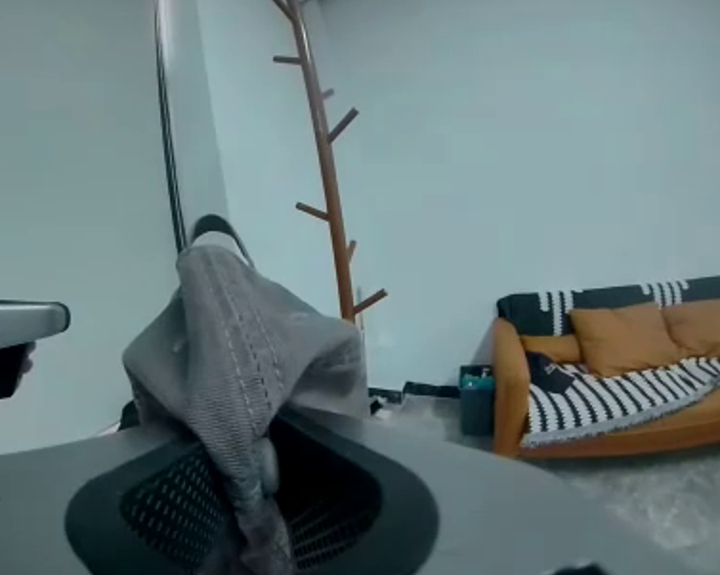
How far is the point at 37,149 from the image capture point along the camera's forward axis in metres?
0.397

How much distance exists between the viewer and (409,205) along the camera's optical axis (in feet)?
5.158

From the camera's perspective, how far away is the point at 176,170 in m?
0.826

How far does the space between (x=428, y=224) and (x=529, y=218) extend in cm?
51.0

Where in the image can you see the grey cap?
(241, 360)

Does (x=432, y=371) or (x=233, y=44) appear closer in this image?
(x=233, y=44)

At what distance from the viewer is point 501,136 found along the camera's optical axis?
4.432 feet

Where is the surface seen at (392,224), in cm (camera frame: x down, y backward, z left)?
(-34.5, -162.4, -18.7)

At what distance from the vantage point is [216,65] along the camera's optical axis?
0.744 metres

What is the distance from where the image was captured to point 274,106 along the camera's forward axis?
3.498 feet

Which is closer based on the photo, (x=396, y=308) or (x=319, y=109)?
(x=319, y=109)

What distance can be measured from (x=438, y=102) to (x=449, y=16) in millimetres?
509

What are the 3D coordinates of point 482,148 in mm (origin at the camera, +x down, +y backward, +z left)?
(-675, -1394, -647)

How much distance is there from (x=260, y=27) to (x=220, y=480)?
1.595 metres

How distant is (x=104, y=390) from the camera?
24.84 inches

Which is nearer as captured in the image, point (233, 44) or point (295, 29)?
point (295, 29)

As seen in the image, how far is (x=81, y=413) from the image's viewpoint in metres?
0.556

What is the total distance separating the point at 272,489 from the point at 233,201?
91.6cm
